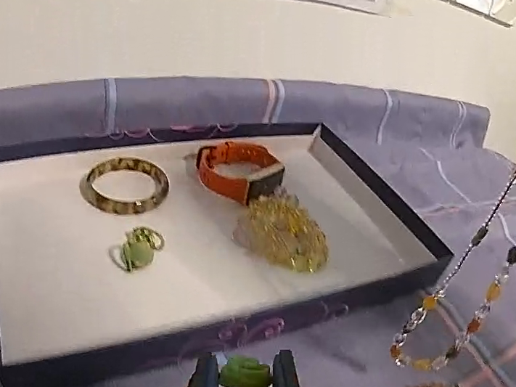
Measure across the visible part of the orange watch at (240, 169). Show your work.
Real span: about 7.1 cm
Endpoints: (198, 151), (279, 187)
Span in the image = sqrt((279 - 198)^2 + (187 - 151)^2) = 89 px
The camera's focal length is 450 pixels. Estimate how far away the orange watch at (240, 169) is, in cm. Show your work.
Distance = focal length * real span / span in the image = 450 * 7.1 / 89 = 35.9 cm
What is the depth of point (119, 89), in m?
0.372
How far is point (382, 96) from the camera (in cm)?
51.2
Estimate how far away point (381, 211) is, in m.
0.358
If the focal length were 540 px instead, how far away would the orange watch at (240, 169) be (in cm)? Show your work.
Distance = focal length * real span / span in the image = 540 * 7.1 / 89 = 43.1 cm
